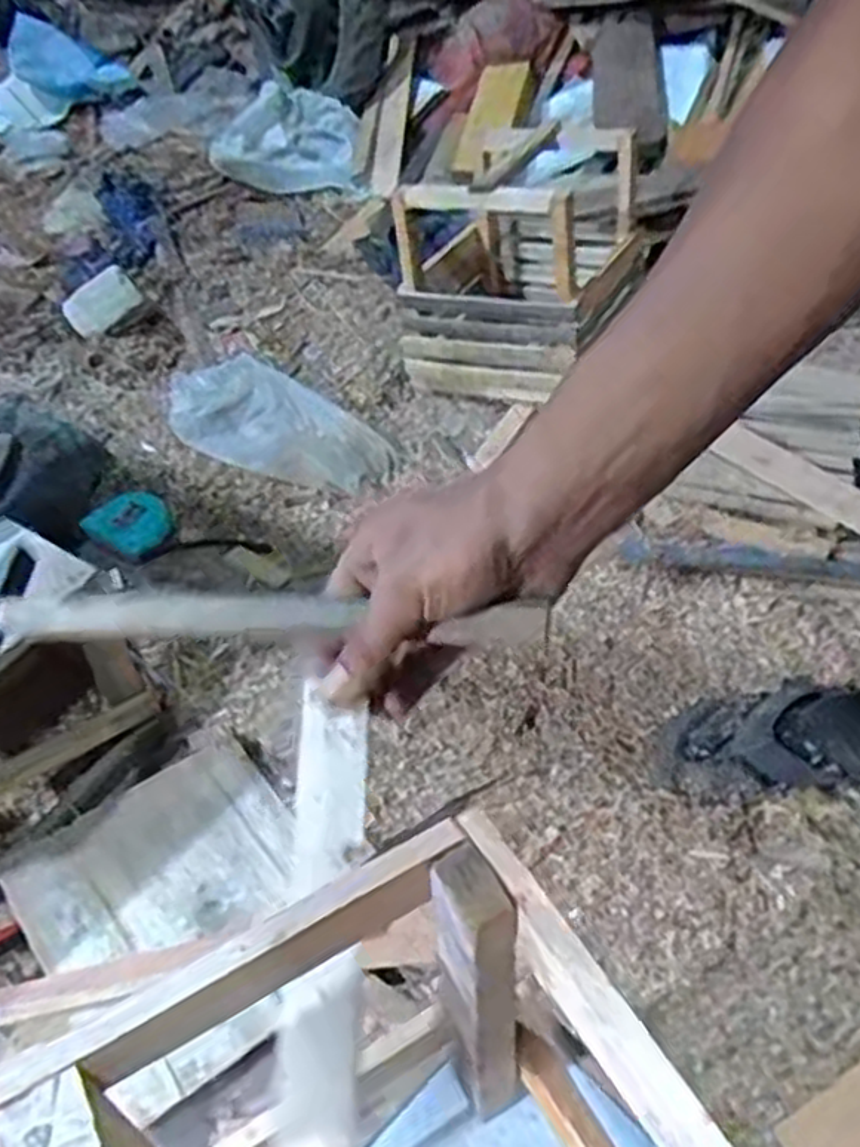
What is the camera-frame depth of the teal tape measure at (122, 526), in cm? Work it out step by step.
Edge pixels: (95, 543), (161, 497)
Physical span parallel to the image plane ≈ 8.5 cm
Span in pixels = √((161 - 95)² + (543 - 497)²) = 80 px
Focal length ≈ 960 px
Depth = focal length · physical span / span in pixels = 960 · 8.5 / 80 = 102.0 cm
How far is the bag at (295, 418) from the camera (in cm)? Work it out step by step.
Edge pixels: (174, 377), (380, 481)
Physical span parallel to the image plane ≈ 27.3 cm
Span in pixels = √((380 - 174)² + (481 - 377)²) = 231 px
Depth = focal length · physical span / span in pixels = 960 · 27.3 / 231 = 113.5 cm
